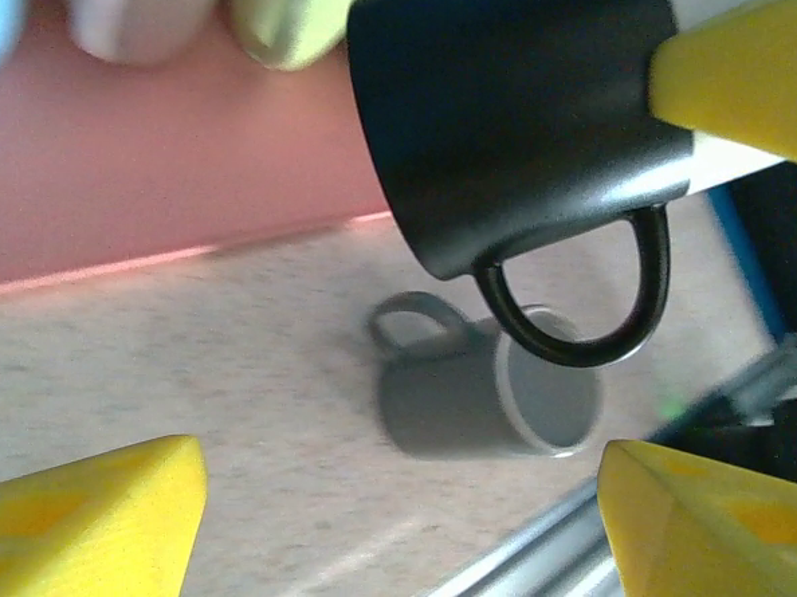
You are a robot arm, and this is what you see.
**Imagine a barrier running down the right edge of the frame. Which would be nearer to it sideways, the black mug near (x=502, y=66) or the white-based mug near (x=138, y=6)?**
the black mug

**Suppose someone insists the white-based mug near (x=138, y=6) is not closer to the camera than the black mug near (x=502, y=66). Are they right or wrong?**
right

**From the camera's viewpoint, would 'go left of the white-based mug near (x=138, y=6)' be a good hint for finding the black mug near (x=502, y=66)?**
no

